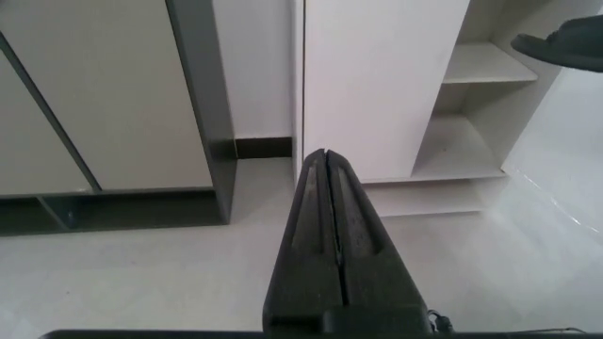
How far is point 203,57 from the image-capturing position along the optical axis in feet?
1.72

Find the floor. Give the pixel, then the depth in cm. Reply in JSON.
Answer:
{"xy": [140, 273], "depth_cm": 60.2}

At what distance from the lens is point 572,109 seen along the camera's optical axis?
0.50m

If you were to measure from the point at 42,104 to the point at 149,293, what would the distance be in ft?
1.20

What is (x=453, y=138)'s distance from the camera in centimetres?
70.9

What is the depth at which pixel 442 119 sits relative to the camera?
0.77m

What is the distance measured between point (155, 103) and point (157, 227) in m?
0.31

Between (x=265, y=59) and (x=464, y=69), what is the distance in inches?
15.98

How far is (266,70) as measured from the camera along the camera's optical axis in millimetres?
698

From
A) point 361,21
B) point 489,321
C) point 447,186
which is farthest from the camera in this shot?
point 447,186

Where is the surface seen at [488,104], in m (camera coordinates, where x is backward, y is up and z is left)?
(-0.670, 0.151, -0.411)

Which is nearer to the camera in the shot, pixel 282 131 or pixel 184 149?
pixel 184 149

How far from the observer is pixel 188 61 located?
439 millimetres

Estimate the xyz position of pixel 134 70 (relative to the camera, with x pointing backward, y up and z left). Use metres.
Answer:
(-0.435, 0.147, 0.237)

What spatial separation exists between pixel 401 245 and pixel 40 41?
69.8cm

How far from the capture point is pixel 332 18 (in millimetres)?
405

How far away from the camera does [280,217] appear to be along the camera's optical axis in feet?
2.33

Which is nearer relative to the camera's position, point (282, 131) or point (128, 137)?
point (128, 137)
